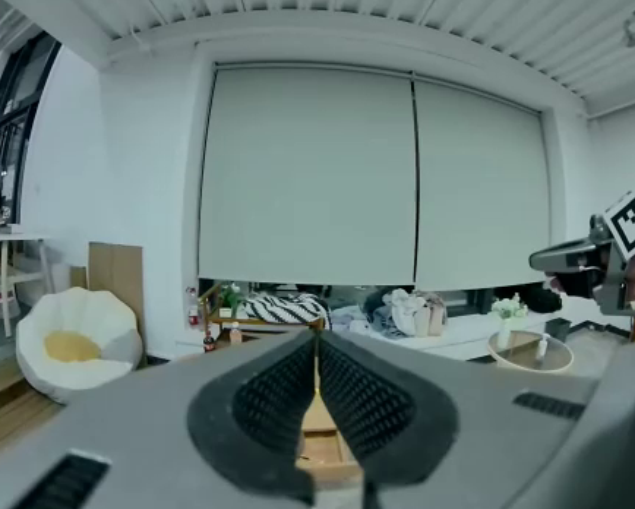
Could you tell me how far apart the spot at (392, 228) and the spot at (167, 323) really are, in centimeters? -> Just about 195.3 cm.
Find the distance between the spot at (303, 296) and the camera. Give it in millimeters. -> 1466 mm, roughly.
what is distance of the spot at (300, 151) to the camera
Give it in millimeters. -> I'd estimate 1626 mm.
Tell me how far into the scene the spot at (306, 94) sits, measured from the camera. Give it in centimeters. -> That's 156.1 cm.
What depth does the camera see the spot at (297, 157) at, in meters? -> About 1.631 m from the camera.
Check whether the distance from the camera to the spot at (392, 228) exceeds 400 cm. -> No
